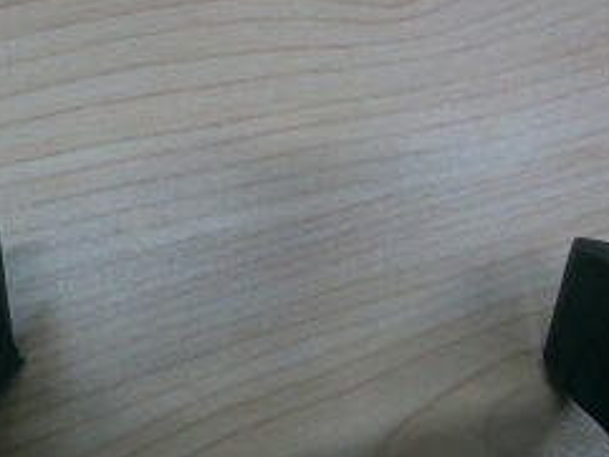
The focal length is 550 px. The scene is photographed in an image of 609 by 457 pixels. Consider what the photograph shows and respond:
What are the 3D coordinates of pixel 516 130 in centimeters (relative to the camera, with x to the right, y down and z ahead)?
(4.5, -2.1, 12.4)

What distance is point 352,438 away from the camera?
93 mm

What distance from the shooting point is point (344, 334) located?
0.328 ft

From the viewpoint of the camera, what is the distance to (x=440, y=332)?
103mm

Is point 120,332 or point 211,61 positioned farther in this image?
point 211,61

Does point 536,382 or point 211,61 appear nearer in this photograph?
point 536,382

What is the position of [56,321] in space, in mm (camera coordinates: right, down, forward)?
(-45, 17, 94)

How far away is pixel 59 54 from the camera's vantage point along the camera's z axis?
118 millimetres

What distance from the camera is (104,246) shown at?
101mm

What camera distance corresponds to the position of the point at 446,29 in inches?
5.31

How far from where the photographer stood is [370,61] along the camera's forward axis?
12.8 cm

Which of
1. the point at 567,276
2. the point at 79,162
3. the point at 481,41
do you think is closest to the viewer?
the point at 567,276

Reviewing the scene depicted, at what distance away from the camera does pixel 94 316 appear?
95mm

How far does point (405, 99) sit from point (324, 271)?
0.045 meters

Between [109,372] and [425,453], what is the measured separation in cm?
5.5

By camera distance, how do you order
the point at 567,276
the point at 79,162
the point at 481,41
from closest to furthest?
the point at 567,276 < the point at 79,162 < the point at 481,41

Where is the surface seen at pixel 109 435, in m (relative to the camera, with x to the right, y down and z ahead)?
(-0.032, 0.035, 0.087)

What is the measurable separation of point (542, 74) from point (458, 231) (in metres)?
0.047

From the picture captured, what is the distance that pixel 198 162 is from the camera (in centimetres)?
11.1

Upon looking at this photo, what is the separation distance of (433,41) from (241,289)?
7.5cm

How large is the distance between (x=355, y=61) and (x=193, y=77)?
1.44 inches

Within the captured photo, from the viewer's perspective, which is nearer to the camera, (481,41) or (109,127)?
(109,127)

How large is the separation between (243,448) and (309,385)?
0.015 metres
